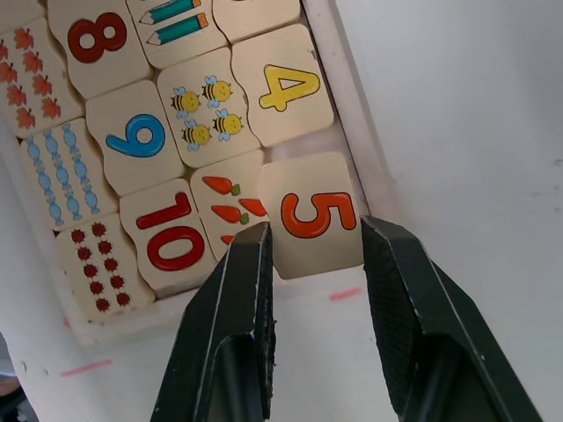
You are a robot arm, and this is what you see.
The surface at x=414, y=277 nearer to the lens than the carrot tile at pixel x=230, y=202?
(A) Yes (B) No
(A) Yes
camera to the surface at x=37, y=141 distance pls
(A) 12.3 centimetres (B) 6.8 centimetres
(A) 12.3 centimetres
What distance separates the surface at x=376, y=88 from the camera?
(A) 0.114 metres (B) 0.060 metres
(A) 0.114 metres
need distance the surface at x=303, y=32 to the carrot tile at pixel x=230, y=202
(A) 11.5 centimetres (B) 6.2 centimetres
(B) 6.2 centimetres
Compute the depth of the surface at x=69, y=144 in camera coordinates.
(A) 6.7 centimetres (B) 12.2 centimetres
(B) 12.2 centimetres
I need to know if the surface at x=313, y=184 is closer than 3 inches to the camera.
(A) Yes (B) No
(B) No
